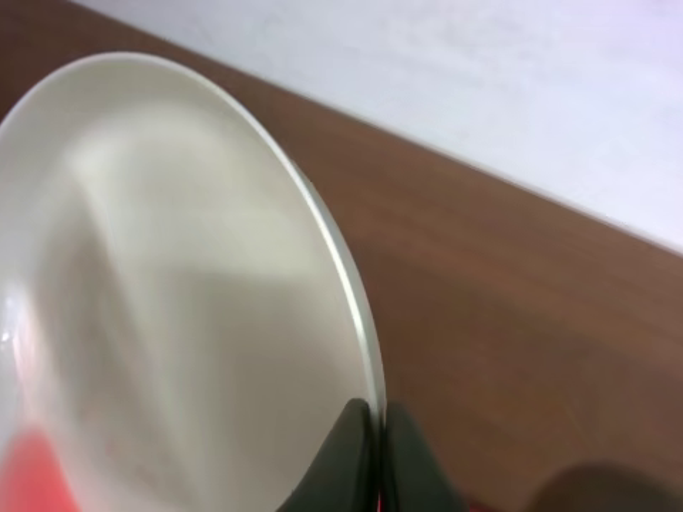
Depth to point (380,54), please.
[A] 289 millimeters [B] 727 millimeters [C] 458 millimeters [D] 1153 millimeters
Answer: [C]
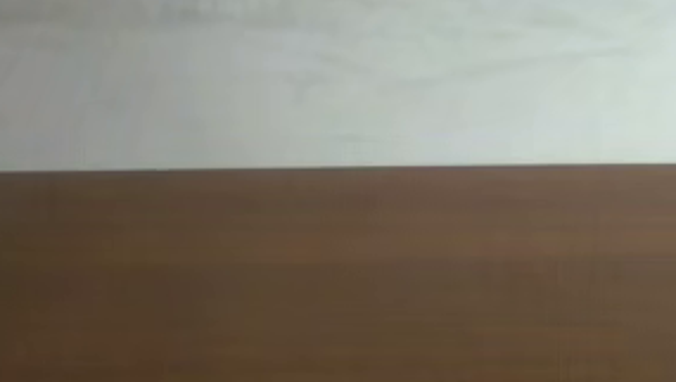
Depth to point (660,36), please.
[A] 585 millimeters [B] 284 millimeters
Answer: [A]
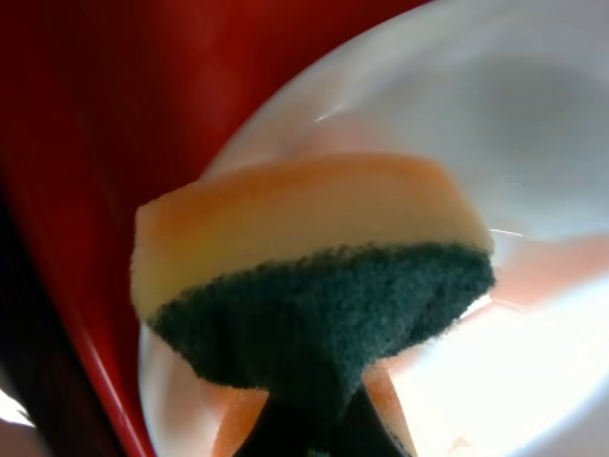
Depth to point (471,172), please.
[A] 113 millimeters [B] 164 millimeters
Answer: [A]
